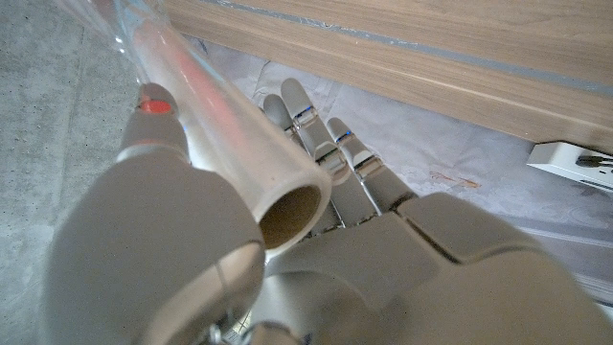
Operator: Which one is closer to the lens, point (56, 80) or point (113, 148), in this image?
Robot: point (56, 80)
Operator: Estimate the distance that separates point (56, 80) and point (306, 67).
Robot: 82.0 centimetres
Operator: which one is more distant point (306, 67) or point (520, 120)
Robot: point (306, 67)
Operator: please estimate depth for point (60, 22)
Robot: 66.2 centimetres
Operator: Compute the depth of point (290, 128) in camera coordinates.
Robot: 12.9 centimetres
